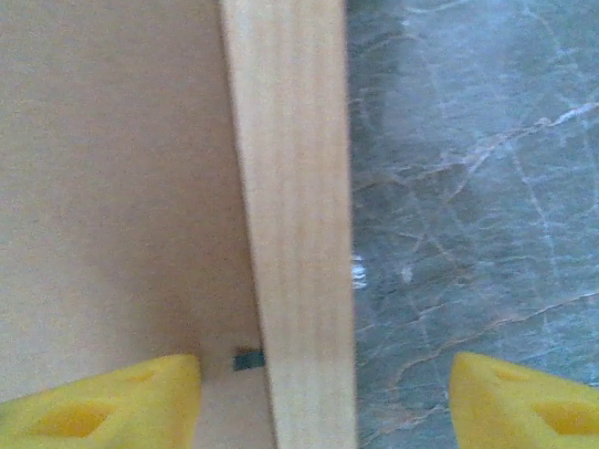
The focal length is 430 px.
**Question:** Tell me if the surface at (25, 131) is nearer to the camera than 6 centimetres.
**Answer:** No

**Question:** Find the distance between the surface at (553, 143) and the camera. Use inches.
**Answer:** Maybe 3.7 inches.

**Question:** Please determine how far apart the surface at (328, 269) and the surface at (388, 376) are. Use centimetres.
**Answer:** Best guess: 5.7 centimetres.

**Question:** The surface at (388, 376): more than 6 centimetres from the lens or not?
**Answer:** Yes

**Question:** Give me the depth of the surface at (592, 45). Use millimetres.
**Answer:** Somewhere near 85 millimetres.

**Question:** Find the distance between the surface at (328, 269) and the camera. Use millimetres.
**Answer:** The camera is 82 millimetres from the surface at (328, 269).

